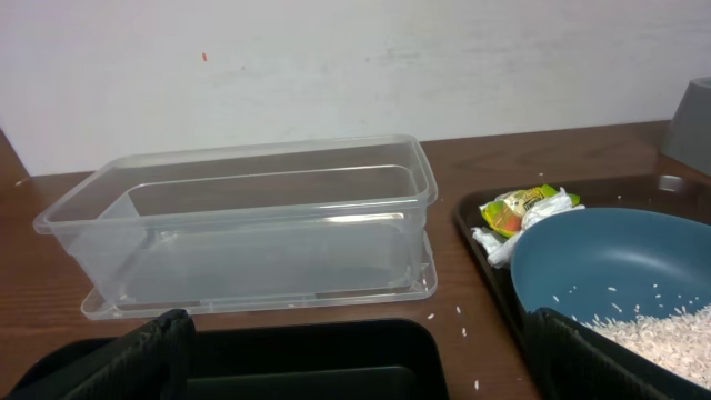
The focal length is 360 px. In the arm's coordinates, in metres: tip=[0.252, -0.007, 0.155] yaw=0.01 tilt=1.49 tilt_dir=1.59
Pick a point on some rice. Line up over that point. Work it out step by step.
Rice: pixel (670, 340)
Spot straight below the gripper: below the image
Gap right in the image ~ 0.215 m
Gap up in the image ~ 0.105 m
Image right, in the arm's axes = (cos(yaw), sin(yaw)) = (cos(0.01), sin(0.01)) = (1.000, 0.010)
Image up, in the arm's axes = (-sin(yaw), cos(yaw)) = (-0.010, 1.000)
Move = gap right * image right + gap up * image up = 0.215 * (1.000, 0.010) + 0.105 * (-0.010, 1.000) = (0.214, 0.107) m
Goal = tip + move = (0.252, -0.007) + (0.214, 0.107) = (0.466, 0.100) m
Distance to move = sqrt(0.214**2 + 0.107**2) = 0.239 m
Lined up before the move (within 0.02 m)? 0.239 >= 0.02, so no
